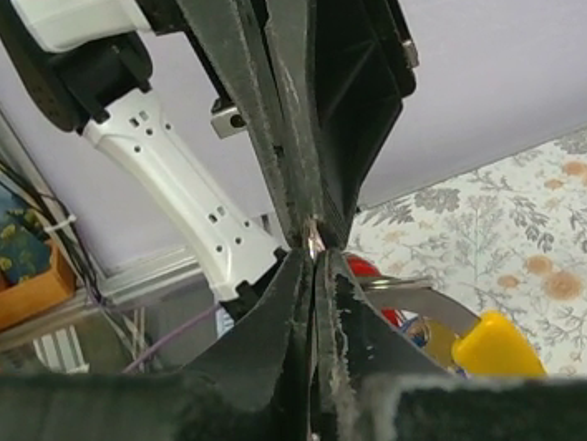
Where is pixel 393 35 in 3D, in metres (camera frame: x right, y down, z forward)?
(0.033, -0.061, 0.210)

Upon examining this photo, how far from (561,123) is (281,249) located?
539 millimetres

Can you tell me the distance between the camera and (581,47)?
859 millimetres

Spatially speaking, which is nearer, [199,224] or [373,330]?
[373,330]

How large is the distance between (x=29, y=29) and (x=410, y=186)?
592mm

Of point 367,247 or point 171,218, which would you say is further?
point 367,247

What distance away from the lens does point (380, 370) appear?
0.082 m

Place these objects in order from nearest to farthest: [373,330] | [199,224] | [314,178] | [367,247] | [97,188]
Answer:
[373,330] < [314,178] < [199,224] < [367,247] < [97,188]

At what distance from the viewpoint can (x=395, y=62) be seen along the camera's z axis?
0.707 ft

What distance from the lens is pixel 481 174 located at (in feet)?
2.758

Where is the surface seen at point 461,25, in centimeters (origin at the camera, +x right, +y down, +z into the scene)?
(21.7, -25.1, 81.4)

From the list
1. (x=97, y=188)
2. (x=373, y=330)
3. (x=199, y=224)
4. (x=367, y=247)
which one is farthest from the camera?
(x=97, y=188)

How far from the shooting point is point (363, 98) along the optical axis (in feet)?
0.702

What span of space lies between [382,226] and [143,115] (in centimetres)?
37.8

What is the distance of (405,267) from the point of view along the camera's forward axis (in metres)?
0.751

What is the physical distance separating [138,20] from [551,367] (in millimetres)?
459

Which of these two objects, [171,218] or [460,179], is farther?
[460,179]

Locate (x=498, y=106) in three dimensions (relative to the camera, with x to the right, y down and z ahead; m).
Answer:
(0.286, -0.159, 0.888)

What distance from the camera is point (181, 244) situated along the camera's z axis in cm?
92.8

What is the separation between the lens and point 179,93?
2.646 ft

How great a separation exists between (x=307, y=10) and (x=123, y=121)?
1.297 ft

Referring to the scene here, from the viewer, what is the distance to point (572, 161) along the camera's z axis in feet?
2.633

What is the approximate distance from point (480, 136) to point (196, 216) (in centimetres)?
50.7
